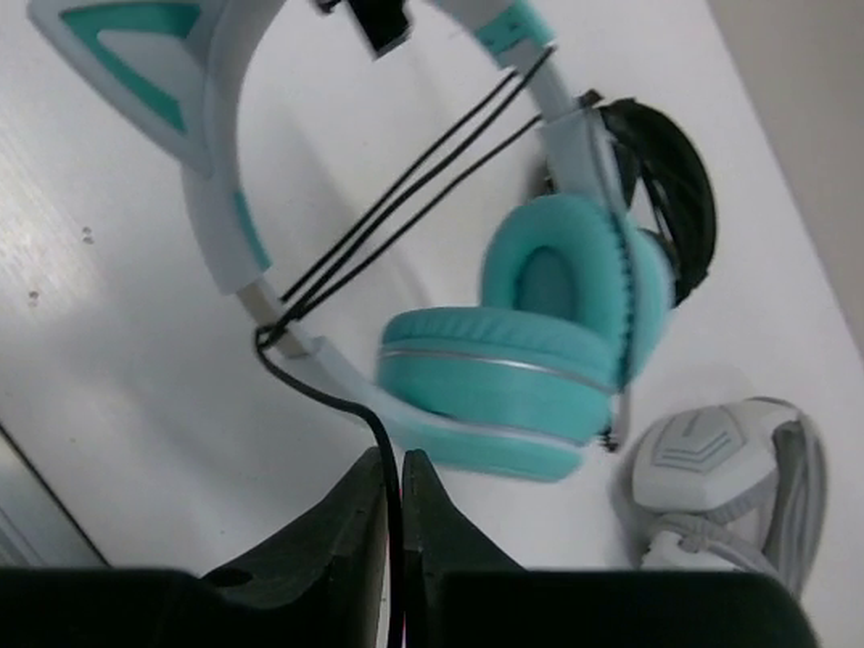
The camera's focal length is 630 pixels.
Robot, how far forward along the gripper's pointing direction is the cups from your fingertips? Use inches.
2.5
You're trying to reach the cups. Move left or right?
right
